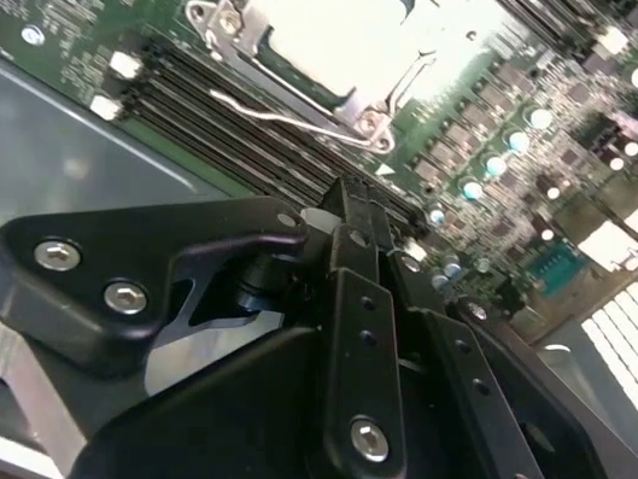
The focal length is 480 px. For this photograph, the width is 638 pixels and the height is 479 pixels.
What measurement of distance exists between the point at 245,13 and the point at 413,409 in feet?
0.52

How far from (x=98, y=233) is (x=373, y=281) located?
2.23 inches

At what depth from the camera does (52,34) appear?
0.19 metres

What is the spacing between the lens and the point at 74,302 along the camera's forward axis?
0.07 metres

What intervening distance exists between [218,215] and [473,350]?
0.191 ft

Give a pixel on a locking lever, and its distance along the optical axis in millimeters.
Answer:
(276, 120), 208 millimeters

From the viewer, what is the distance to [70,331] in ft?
0.22

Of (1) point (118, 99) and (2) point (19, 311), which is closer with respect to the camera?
(2) point (19, 311)

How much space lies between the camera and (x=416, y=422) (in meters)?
0.08

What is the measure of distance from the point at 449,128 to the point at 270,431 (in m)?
0.17

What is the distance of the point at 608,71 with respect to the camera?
0.20 metres

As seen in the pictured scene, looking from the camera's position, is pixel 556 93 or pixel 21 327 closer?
pixel 21 327

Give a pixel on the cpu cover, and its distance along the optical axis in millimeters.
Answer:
(402,94), 198 millimeters

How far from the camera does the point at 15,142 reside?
0.690 ft

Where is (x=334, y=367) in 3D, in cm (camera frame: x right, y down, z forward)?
(0.2, 1.9, 7.3)

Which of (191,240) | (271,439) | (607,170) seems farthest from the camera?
(607,170)

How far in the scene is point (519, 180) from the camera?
0.22 m

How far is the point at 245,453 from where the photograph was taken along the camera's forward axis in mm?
61

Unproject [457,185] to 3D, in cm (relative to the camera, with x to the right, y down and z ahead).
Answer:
(6.5, -2.5, 22.2)
